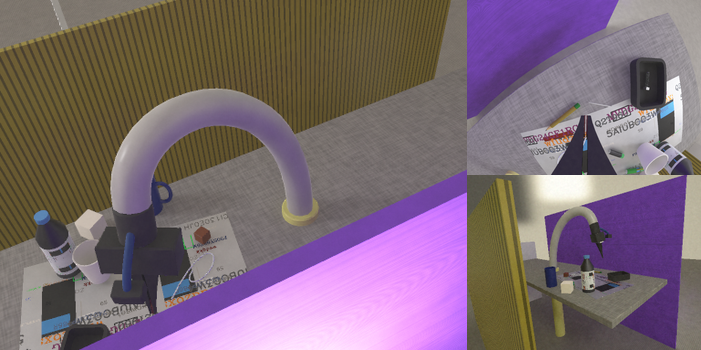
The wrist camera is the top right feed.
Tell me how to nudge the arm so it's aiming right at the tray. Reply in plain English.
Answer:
181 mm right and 13 mm up to line up with the tray.
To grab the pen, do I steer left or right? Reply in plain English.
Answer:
From what I can see, left.
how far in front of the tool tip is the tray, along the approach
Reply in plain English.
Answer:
124 mm.
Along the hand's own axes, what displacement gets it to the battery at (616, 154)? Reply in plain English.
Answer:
Approximately 83 mm right, 172 mm down and 69 mm forward.
